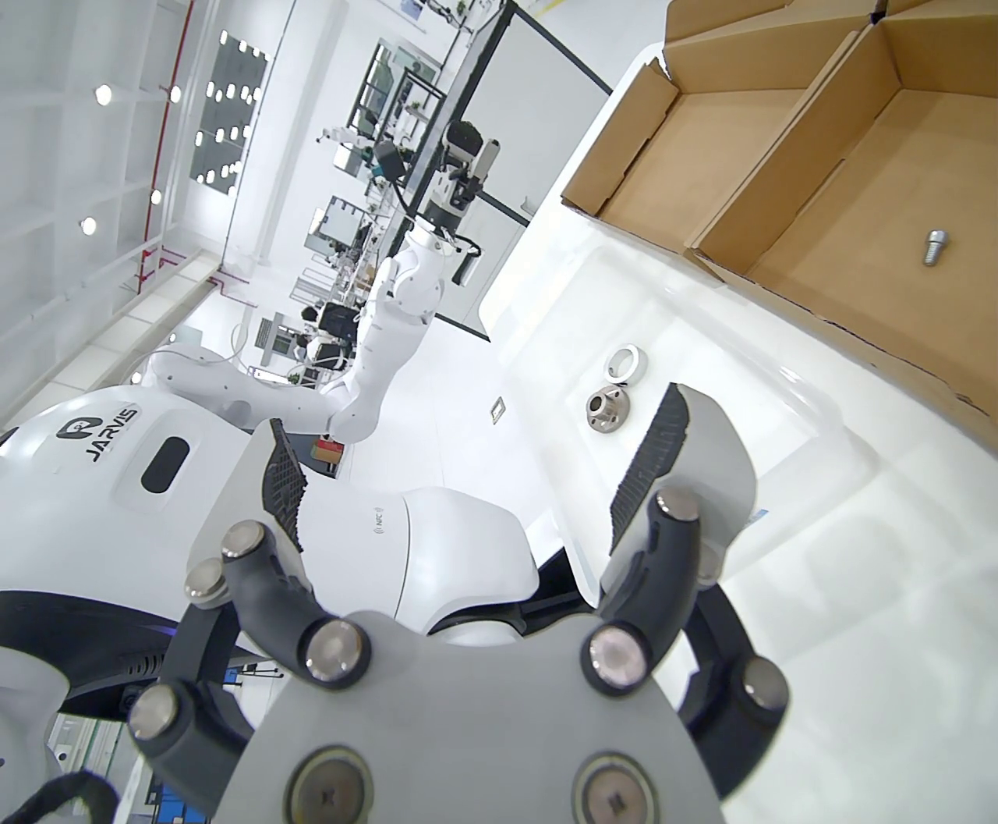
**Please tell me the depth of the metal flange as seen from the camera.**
The camera is 413 millimeters from the metal flange.

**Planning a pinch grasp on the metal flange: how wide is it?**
It measures about 56 millimeters.

